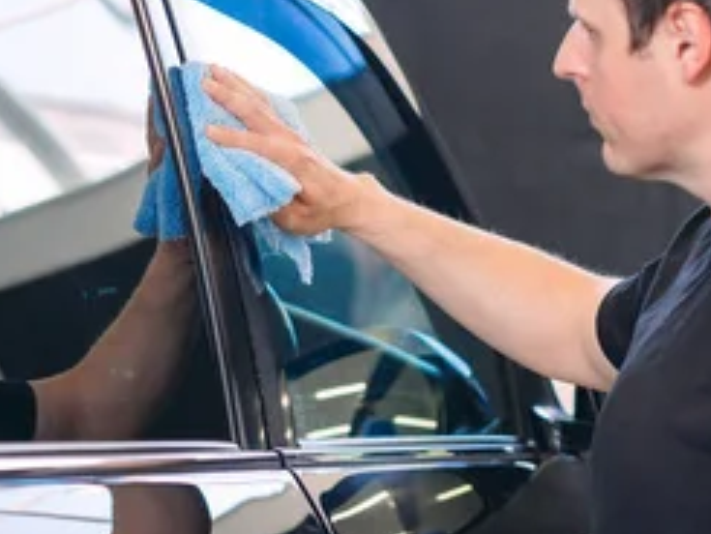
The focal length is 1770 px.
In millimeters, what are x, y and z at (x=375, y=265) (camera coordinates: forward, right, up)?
(2575, 29, 2)

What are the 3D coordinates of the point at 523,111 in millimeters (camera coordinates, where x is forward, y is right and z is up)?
(8225, 774, 713)

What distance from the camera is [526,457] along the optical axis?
8.50ft

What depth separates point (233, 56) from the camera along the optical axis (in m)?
2.13

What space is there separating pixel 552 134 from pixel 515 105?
0.22 m

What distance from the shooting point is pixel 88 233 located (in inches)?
70.0

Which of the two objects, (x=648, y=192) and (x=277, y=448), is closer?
(x=277, y=448)

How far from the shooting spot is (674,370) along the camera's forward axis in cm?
156

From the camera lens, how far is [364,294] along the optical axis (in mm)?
2512

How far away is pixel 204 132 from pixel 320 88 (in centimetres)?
54

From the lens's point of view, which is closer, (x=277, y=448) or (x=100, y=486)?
(x=100, y=486)

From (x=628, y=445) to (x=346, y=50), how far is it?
1.12m

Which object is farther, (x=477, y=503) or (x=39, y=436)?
(x=477, y=503)

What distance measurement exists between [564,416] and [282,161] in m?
0.96

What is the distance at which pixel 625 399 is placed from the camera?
1608 millimetres

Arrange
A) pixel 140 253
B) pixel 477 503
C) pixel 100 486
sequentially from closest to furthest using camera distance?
pixel 100 486 < pixel 140 253 < pixel 477 503

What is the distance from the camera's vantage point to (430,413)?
98.6 inches

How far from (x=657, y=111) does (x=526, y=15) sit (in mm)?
6725

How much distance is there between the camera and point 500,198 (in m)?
8.34

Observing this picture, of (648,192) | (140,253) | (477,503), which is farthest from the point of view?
(648,192)

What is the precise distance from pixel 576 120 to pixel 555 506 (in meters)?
5.84

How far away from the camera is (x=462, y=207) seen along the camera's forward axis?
277 cm

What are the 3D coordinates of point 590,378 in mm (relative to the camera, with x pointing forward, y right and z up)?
(2238, 296, -141)
